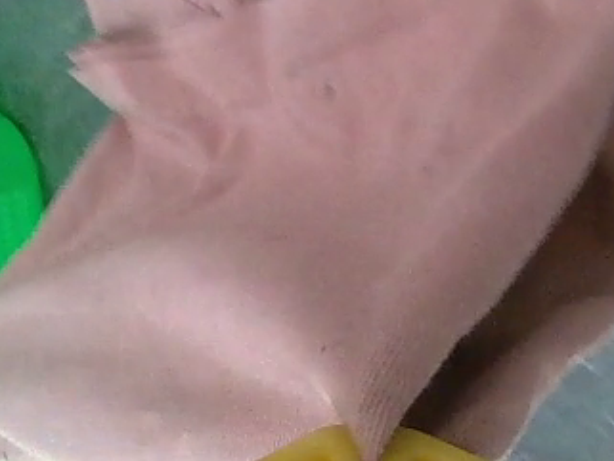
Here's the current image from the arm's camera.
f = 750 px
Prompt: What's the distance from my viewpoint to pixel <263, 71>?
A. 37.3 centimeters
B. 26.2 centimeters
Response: B

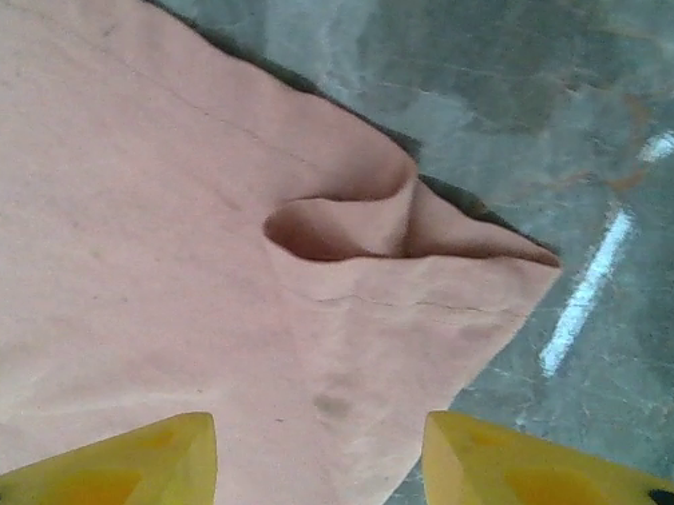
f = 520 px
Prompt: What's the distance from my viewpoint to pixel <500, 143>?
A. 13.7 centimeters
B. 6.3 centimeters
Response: A

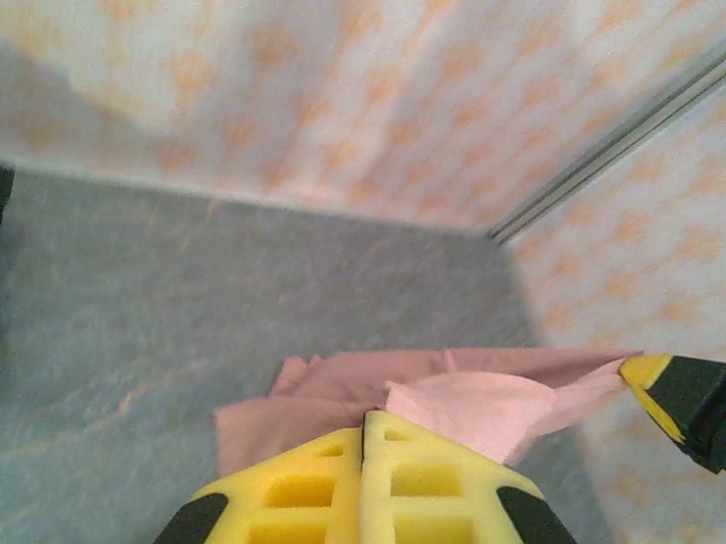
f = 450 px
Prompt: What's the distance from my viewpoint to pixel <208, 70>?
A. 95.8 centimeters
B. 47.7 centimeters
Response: B

